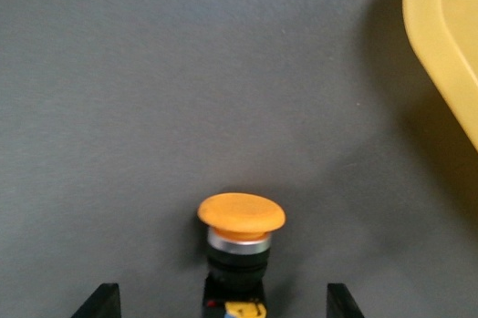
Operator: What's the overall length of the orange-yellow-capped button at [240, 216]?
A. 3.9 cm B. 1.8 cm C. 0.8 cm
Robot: A
